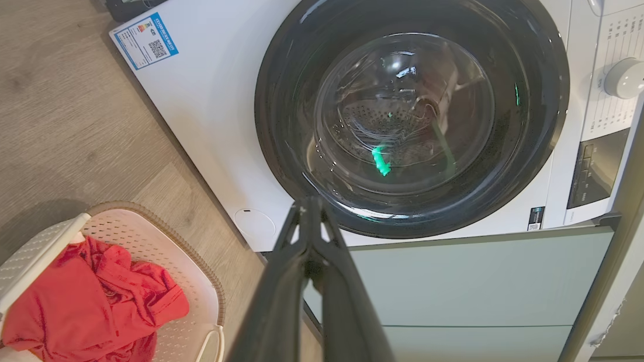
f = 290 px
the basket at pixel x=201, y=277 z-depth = 48 centimeters
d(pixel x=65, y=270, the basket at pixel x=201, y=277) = 19 centimeters
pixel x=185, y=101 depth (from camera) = 54 centimeters
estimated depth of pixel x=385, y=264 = 78 centimeters
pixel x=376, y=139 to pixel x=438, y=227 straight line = 22 centimeters
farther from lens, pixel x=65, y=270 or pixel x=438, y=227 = pixel x=438, y=227
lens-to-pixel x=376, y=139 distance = 54 centimeters
